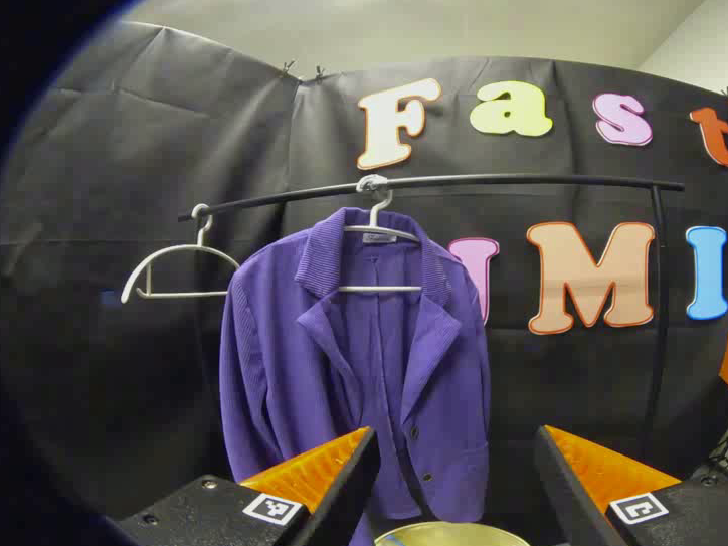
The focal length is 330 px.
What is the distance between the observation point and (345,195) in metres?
0.871

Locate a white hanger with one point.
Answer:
(381, 233)

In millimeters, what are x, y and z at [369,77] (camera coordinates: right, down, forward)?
(-38, -746, 914)

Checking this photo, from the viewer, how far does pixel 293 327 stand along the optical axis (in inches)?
15.06

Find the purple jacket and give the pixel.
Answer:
[354,370]

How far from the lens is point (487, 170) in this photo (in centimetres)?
70.8

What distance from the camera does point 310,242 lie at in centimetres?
40.0

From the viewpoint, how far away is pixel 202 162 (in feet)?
2.282

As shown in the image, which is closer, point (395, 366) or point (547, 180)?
point (547, 180)

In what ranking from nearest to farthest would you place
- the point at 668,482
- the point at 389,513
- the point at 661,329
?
the point at 668,482 → the point at 661,329 → the point at 389,513

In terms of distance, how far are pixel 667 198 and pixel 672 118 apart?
1.040ft

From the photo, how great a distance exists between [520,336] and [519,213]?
330 millimetres

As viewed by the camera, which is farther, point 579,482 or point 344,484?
point 344,484

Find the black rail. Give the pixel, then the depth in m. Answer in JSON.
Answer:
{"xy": [455, 180], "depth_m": 0.420}

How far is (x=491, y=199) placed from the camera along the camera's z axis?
2.280ft

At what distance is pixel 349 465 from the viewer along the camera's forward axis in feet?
0.356

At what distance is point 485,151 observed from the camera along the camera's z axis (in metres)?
0.713

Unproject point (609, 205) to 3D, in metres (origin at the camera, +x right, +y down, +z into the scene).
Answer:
(0.554, -0.192, 0.571)

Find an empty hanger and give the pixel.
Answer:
(174,268)

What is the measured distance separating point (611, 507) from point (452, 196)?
76.4cm

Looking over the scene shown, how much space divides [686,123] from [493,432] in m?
1.162
